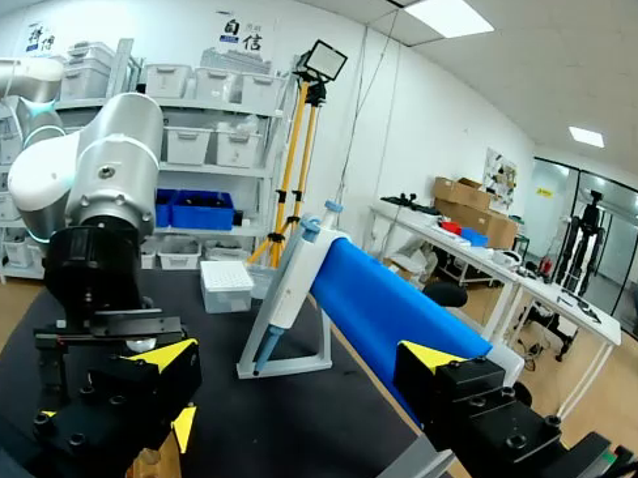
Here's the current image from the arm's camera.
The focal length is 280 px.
In the real scene, point <167, 243> and the pipette located at <292, 285> are separated by 6.6ft, point to point.
In the real scene, point <323, 212> and point <486, 276> are separated by 7.6ft, point to point.
In the real scene, point <190, 48> and point <426, 205> are separated by 10.1ft, point to point.
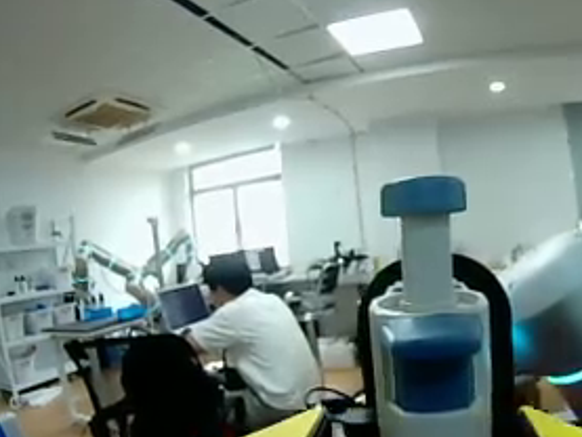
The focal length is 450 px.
In the real scene, point <333, 351> and point <309, 234> are separated by 6.4ft, point to point.
In the real scene, point <242, 364> and point <341, 351> are separated by 7.1ft, point to point.
In the real scene, point <131, 421> and point <89, 183> are separated by 15.2ft, point to point.
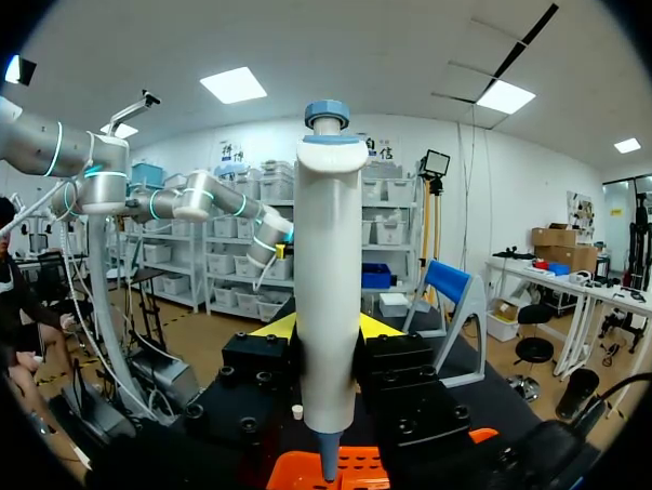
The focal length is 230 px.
In the real scene, point <501, 166> and point <464, 293> are separated by 10.6ft, point to point.
In the real scene, point <477, 131> and point <183, 131> are separated by 14.9ft, point to point.
In the real scene, point <497, 355> and point <330, 93> are separated by 10.6ft, point to point.
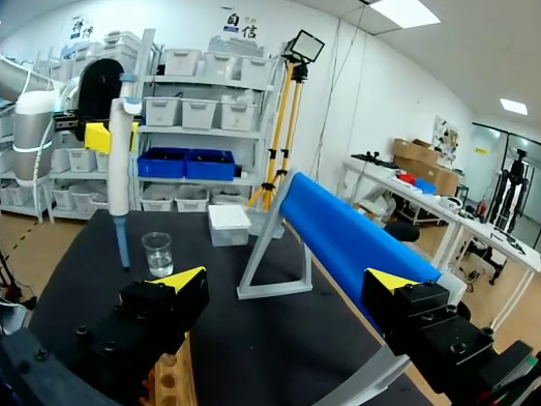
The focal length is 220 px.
In the real scene, point <385, 196> and point <245, 21> are separated by 9.5ft, point to point.
In the real scene, point <347, 289> and point <134, 192> are separated by 6.5ft, point to point.
In the real scene, point <334, 33> and point <140, 71> are separated by 7.4ft, point to point.
